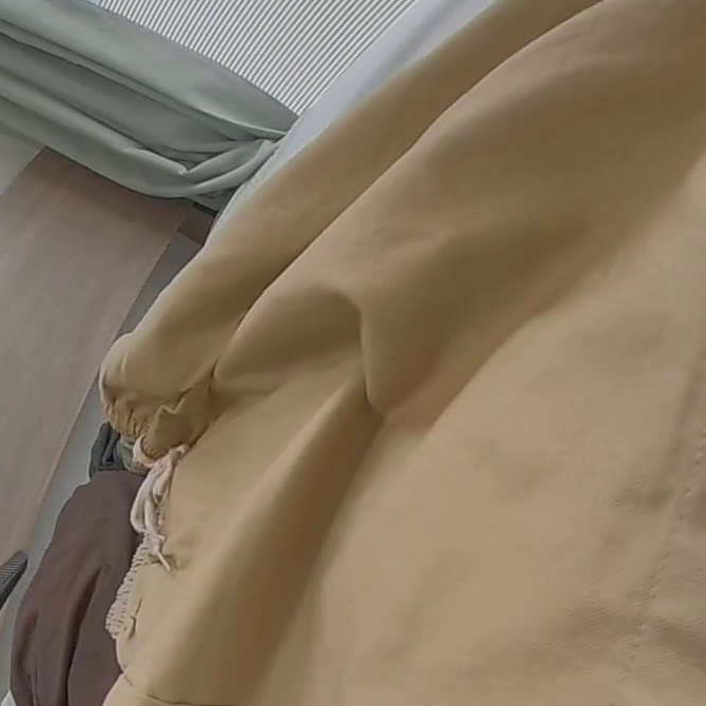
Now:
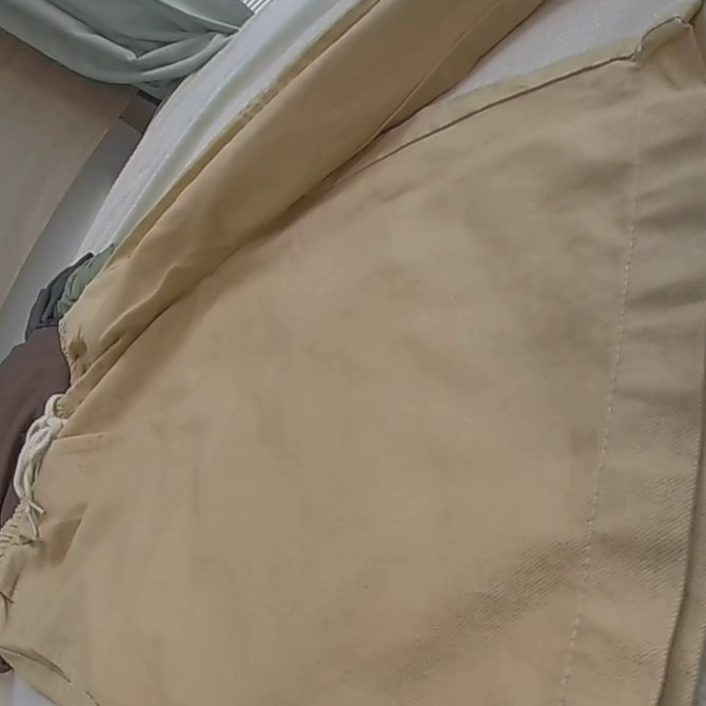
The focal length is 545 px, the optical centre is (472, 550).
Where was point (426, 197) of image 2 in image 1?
[578, 388]
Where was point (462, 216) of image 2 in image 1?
[657, 440]
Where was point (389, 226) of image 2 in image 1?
[521, 432]
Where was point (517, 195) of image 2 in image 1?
out of view
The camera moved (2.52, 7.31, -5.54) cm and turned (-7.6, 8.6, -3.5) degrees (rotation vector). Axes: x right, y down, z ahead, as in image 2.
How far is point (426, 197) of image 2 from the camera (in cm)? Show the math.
In image 1: (578, 388)
Lens distortion: too large to triangulate
Estimated depth: about 17.2 cm
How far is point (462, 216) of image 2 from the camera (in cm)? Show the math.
In image 1: (657, 440)
Lens distortion: too large to triangulate
Estimated depth: about 15.7 cm
